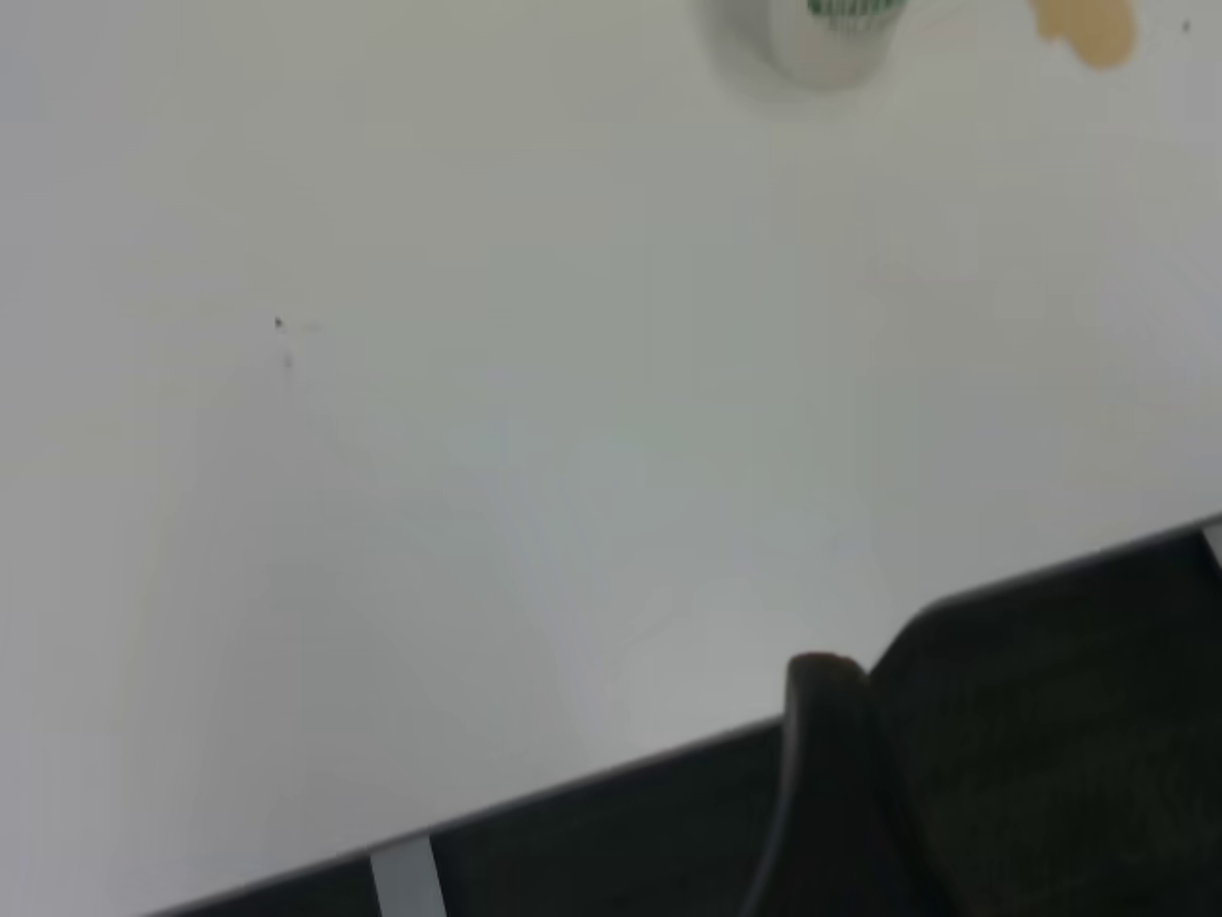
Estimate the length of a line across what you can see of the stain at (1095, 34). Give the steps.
Physical size ≈ 5.0 cm
Edge pixels: (1041, 34), (1135, 34)
Size in the image = 1135 - 1041 = 94 px
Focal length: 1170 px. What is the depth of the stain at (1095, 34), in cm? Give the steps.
Depth = focal length * physical size / size in the image = 1170 * 5.0 / 94 = 62.2 cm
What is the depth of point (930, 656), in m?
1.370
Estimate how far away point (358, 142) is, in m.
0.600
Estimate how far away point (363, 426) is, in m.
0.536
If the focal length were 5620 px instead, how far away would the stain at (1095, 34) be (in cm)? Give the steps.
Depth = focal length * physical size / size in the image = 5620 * 5.0 / 94 = 298.9 cm
